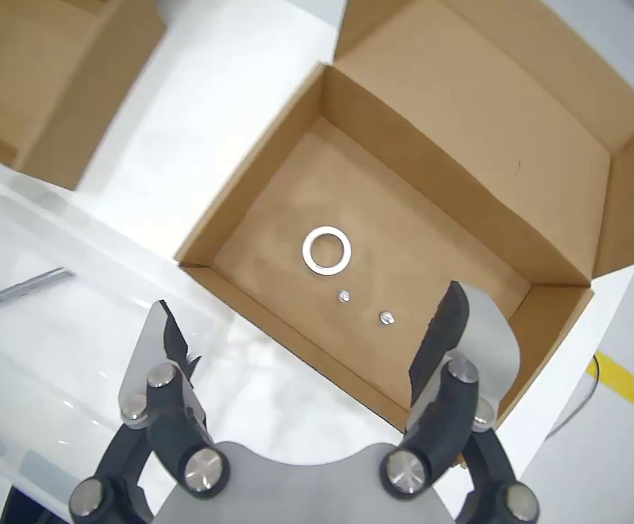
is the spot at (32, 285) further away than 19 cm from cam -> Yes
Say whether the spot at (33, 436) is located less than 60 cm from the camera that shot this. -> Yes
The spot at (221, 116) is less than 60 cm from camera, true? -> Yes
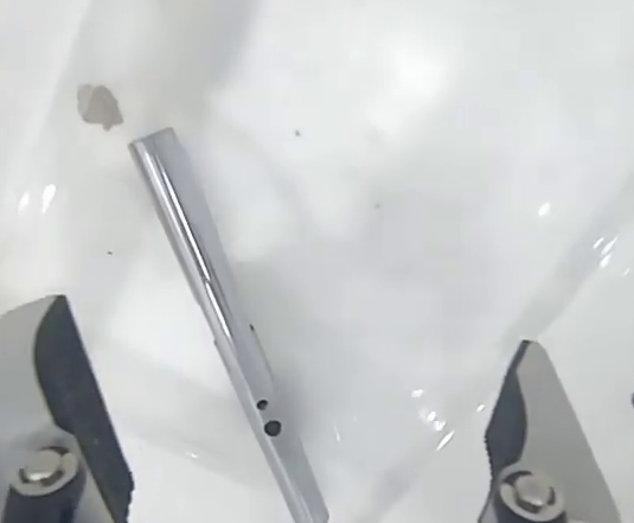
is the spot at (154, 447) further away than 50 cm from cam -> No
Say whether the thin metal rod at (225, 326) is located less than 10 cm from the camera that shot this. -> No
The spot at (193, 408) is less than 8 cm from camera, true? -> No
